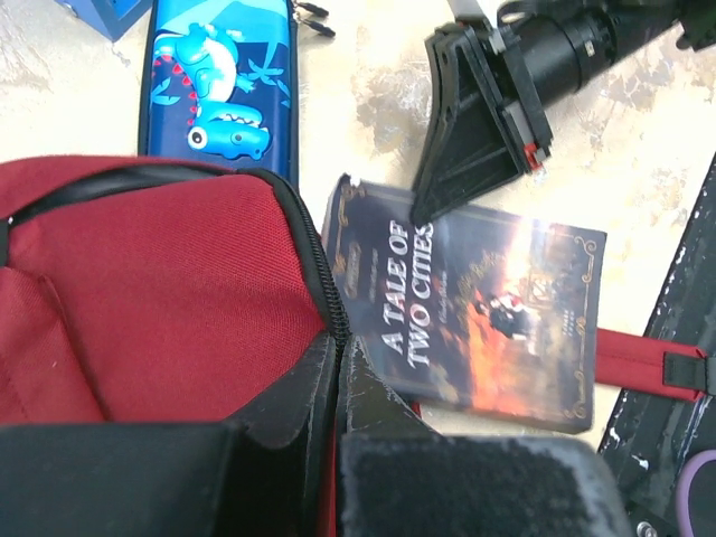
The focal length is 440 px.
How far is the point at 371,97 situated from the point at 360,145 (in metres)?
0.045

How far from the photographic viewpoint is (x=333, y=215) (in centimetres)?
29.8

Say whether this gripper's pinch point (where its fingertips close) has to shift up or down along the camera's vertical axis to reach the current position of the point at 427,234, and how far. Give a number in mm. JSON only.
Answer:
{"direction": "up", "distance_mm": 52}

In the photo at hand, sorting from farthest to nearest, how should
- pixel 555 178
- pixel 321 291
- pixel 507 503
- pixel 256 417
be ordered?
pixel 555 178 > pixel 321 291 > pixel 256 417 > pixel 507 503

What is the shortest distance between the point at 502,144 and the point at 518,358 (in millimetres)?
146

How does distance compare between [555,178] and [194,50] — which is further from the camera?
[555,178]

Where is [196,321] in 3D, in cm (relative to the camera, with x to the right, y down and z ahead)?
(-6.9, 2.0, 17.7)

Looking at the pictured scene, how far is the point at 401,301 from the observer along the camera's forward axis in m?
0.286

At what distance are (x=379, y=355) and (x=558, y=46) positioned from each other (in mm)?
214

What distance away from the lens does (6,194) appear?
0.243 meters

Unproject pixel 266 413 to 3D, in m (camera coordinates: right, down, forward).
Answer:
(-0.018, 0.026, 0.081)

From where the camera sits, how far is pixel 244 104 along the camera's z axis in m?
0.295

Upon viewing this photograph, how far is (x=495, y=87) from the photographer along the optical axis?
0.262m

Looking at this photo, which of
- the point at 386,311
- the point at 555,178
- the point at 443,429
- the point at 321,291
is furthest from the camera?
the point at 555,178

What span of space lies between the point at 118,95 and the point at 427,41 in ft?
0.757

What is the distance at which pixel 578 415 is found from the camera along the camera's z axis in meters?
0.304

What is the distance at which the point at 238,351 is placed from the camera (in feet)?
0.552

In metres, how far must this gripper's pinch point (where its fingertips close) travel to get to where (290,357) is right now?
0.020

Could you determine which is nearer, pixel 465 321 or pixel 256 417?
pixel 256 417

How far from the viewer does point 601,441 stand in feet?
1.102

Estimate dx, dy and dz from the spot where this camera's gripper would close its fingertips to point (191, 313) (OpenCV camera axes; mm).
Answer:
(-63, -7, 30)

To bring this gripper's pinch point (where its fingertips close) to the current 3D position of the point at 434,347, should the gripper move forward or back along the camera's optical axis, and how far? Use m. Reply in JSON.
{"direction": "forward", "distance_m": 0.134}

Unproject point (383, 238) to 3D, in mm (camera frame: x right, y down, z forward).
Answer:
(12, -23, 303)

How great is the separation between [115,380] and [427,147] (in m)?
0.239

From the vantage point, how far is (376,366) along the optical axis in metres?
0.264

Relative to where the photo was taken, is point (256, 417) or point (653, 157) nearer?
point (256, 417)

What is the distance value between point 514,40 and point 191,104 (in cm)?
20.5
